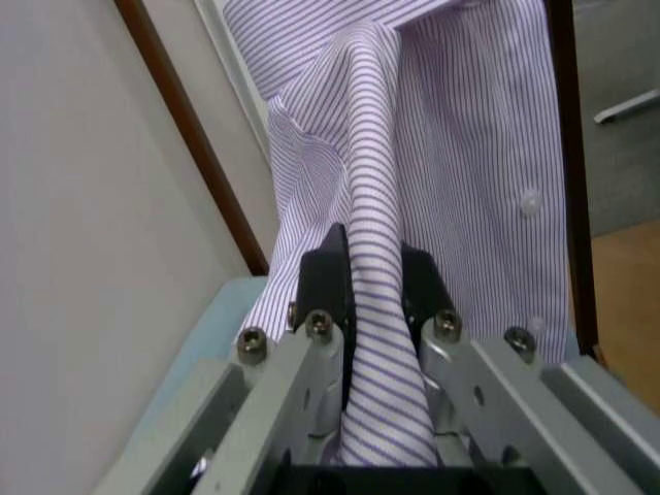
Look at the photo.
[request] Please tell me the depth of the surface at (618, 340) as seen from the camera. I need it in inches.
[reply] 39.9 inches
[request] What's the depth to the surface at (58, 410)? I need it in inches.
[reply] 18.8 inches
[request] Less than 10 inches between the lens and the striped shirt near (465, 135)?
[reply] Yes
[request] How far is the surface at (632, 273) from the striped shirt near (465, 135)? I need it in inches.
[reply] 53.2 inches
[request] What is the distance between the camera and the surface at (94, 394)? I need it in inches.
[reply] 20.6 inches
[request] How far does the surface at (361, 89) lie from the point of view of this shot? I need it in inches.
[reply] 5.8 inches
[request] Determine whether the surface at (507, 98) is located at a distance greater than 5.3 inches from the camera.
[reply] Yes
